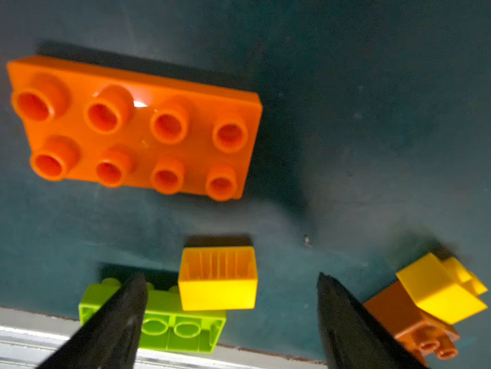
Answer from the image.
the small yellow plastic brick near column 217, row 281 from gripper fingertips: 1.3 cm
